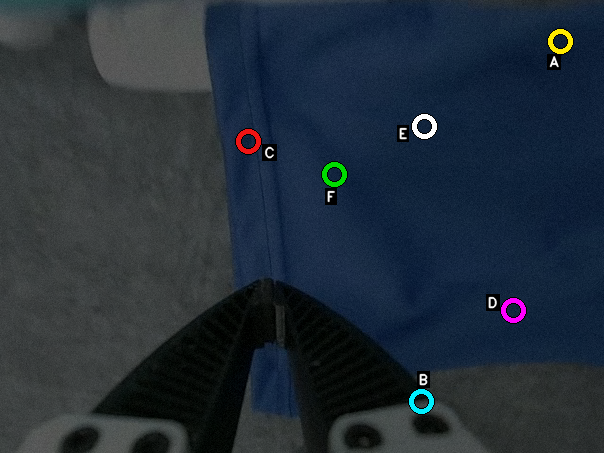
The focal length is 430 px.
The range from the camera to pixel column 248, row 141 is 16.6 cm.
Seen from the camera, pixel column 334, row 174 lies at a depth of 17.0 cm.
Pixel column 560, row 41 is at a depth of 15.3 cm.
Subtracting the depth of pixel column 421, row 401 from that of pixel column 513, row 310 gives 10.4 cm.
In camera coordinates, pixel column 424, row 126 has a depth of 16.3 cm.
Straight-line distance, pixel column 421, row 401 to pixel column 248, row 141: 11.4 cm.
